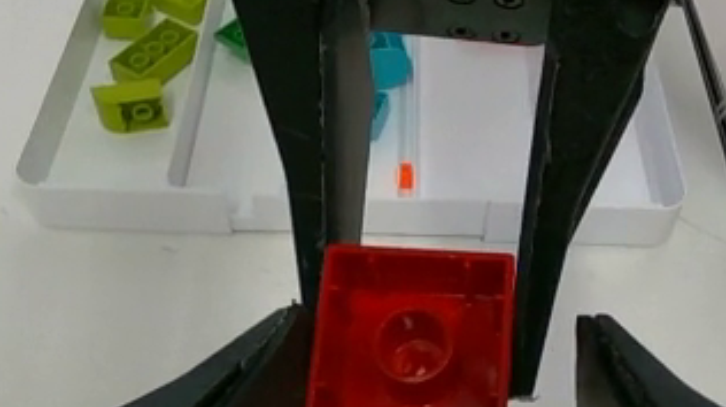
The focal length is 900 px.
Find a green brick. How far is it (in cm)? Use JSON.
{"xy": [125, 14], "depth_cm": 69.6}
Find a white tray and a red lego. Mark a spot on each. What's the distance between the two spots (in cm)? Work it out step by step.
White tray: pixel (201, 175), depth ≈ 62.6 cm
Red lego: pixel (412, 359), depth ≈ 14.5 cm
Gap in the image plane ≈ 19.0 cm
Depth gap = 62.6 - 14.5 = 48.1 cm
Total distance = √(gap in the image plane² + depth gap²) = √(19.0² + 48.1²) = 51.7 cm
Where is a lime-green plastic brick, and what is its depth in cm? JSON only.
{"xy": [161, 54], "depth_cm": 67.3}
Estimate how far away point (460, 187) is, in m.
0.639
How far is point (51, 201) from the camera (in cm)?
56.9
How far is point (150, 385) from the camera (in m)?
0.526
